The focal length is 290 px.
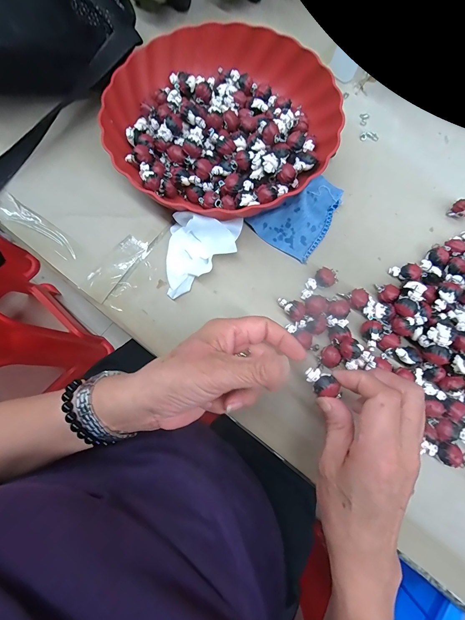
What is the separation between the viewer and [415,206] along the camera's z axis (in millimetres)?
332

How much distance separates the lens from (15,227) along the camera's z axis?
0.317m

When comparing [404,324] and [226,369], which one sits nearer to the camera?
[226,369]

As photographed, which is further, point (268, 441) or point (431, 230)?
point (431, 230)

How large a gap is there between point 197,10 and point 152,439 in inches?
22.80

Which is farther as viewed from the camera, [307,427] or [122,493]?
[307,427]

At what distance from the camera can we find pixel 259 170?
11.46 inches

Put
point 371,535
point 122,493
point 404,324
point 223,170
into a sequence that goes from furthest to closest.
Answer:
1. point 223,170
2. point 404,324
3. point 122,493
4. point 371,535

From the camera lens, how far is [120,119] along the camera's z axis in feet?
1.035

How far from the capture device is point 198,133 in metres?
0.292

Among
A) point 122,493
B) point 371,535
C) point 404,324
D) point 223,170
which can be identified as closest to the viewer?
point 371,535

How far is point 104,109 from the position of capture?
0.297 m

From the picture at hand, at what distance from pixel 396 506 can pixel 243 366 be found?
134mm

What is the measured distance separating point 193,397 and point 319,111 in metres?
0.331

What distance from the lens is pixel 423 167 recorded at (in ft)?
1.133

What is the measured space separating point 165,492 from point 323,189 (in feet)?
1.146

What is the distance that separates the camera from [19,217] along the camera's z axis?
1.042 ft

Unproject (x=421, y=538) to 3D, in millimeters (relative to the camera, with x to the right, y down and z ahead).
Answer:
(175, 212, 265)

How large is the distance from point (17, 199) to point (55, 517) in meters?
0.320

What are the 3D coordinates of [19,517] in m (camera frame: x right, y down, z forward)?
(-0.136, 0.133, 0.183)

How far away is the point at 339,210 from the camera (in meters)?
0.323

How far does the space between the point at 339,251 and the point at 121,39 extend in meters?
0.345

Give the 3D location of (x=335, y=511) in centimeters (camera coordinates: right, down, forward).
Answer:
(7.0, 13.7, 19.5)
